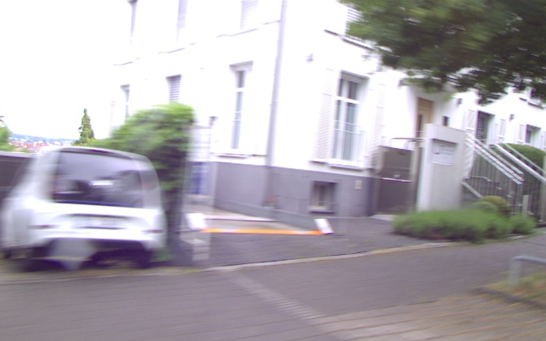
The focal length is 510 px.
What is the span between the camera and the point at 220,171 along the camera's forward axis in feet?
42.7

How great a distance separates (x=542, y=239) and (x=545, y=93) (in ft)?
9.00

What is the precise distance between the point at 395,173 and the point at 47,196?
10.4 metres

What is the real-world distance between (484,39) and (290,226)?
422cm

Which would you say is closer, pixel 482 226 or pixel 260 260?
pixel 260 260

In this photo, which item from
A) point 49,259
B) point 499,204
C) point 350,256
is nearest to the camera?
point 49,259

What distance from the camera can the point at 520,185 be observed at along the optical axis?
14.5 m

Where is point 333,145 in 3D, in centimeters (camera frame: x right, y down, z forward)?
(152, -62, 1325)

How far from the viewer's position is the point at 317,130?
12379 millimetres

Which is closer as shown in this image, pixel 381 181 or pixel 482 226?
pixel 482 226

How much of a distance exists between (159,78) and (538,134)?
46.2ft

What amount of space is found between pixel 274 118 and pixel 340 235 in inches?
149

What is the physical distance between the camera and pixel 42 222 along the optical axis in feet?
17.6

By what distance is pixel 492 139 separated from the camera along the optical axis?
49.5 ft

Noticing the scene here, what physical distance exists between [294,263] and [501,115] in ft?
45.6

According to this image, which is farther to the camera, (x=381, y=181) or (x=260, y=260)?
(x=381, y=181)

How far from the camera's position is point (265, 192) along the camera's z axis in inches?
458

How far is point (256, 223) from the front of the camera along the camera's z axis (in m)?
8.73

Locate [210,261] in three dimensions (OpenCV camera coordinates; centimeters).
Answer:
(-81, 112, 652)

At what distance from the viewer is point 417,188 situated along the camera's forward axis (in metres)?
12.6

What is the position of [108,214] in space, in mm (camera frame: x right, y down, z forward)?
(-1906, 496, 5759)

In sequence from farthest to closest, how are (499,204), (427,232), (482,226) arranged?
(499,204) → (482,226) → (427,232)

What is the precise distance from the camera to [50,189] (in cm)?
552
